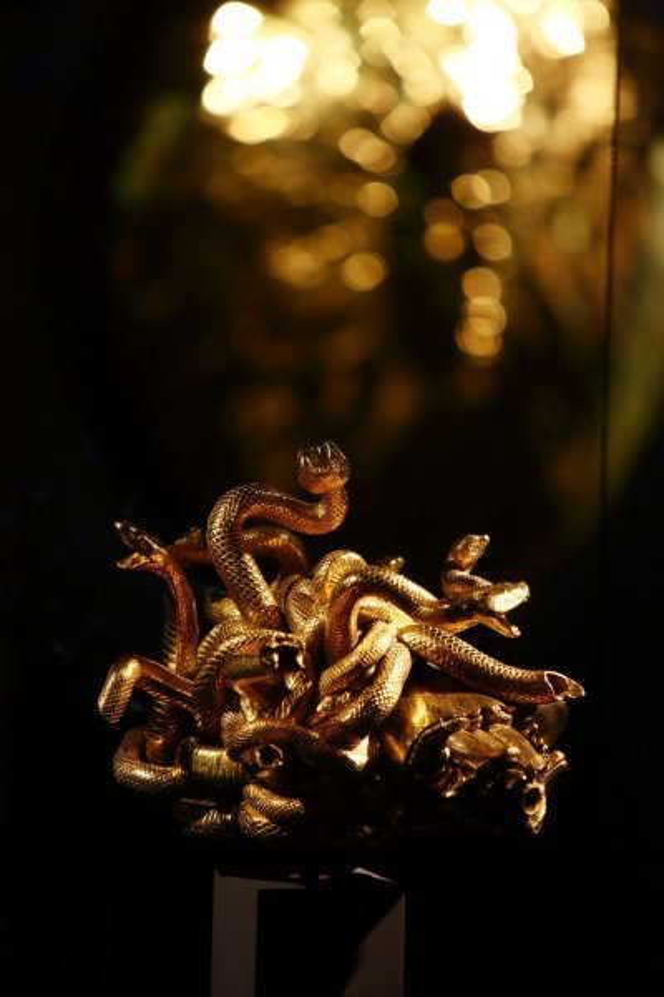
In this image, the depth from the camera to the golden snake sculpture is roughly 1.38 m.
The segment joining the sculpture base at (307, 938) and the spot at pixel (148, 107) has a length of 0.59 m.
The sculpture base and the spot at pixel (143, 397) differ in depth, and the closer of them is the sculpture base.
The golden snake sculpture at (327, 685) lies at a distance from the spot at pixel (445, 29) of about 0.51 m.
